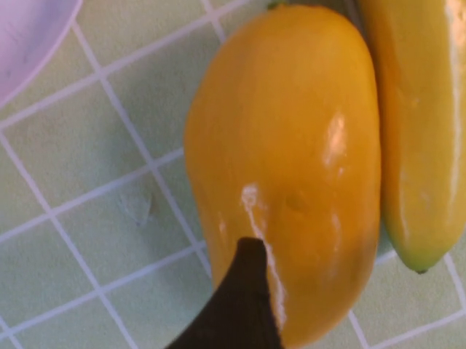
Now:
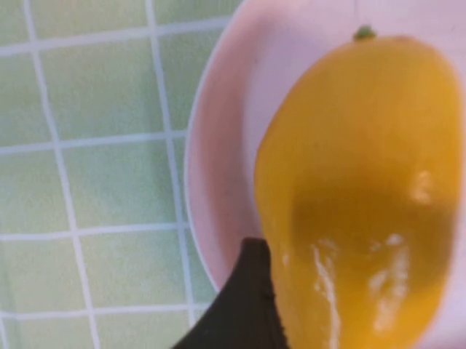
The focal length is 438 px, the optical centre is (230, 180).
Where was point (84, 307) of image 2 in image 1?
out of view
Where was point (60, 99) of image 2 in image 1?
out of view
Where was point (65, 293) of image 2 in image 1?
out of view
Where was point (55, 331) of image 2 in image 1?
out of view
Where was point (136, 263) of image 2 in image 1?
out of view
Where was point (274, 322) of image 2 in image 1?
on the gripper
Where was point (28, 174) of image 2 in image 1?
out of view
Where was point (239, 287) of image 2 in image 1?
on the gripper
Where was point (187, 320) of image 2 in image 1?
out of view
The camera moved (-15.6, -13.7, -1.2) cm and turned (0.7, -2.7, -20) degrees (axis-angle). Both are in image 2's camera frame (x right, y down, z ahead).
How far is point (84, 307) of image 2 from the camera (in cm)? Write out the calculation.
In image 1: out of view, so can't triangulate
Estimated depth ≈ 21.2 cm
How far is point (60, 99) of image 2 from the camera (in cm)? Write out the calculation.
In image 1: out of view, so can't triangulate
Estimated depth ≈ 18.8 cm
